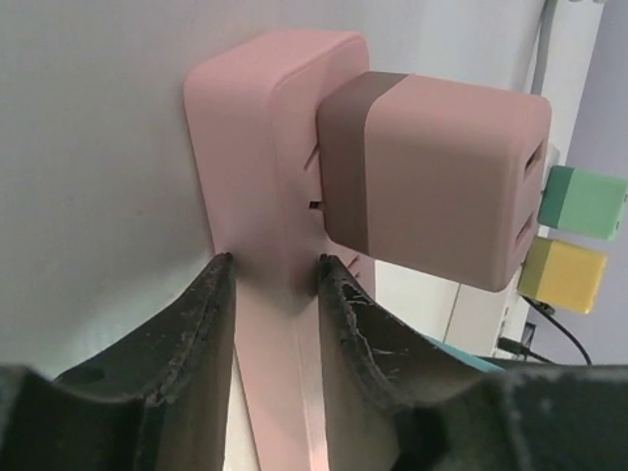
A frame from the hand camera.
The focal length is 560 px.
Which piece, left or right, would the pink power strip @ (259, 105) land in if the picture were sliced top to bottom at a point between the plug @ (437, 178) and the pink power strip @ (259, 105)? Return JSON. -> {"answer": "left"}
If tape were laid horizontally from the left edge of the picture, which would it reach only using more tape, the plug @ (437, 178) or the pink power strip @ (259, 105)? Return JSON. -> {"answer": "the plug"}
